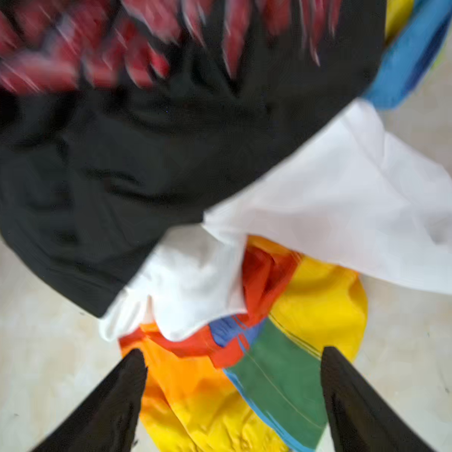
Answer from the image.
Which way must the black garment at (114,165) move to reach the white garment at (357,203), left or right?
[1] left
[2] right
[2]
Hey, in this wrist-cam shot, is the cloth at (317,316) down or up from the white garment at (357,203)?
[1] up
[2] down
[2]
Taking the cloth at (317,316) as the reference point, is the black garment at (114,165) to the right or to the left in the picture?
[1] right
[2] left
[2]
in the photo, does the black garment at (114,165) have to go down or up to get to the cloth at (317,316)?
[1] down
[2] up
[1]
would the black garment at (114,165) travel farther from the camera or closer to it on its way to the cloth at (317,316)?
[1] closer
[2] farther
[2]
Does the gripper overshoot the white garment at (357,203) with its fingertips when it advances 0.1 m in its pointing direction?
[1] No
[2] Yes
[2]
